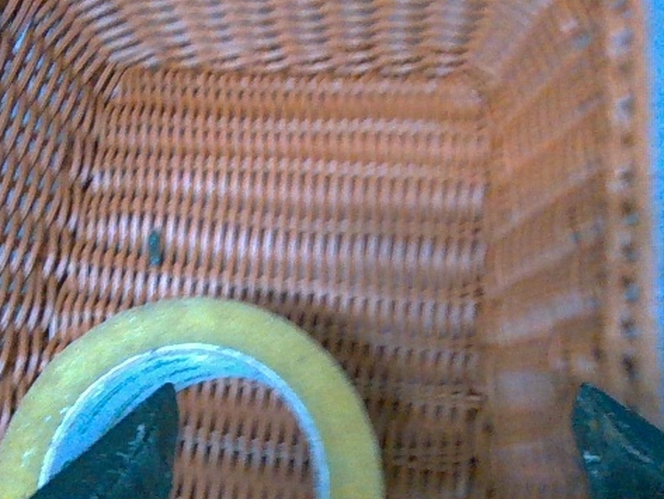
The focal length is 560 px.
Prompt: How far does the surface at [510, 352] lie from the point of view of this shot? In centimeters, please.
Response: 18.7 centimeters

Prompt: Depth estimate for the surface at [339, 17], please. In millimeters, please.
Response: 232 millimeters

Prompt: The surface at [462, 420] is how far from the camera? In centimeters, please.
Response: 19.3 centimeters

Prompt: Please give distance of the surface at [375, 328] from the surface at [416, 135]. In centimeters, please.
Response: 8.3 centimeters

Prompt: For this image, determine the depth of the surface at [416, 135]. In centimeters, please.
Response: 23.4 centimeters

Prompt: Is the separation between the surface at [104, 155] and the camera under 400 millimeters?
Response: yes

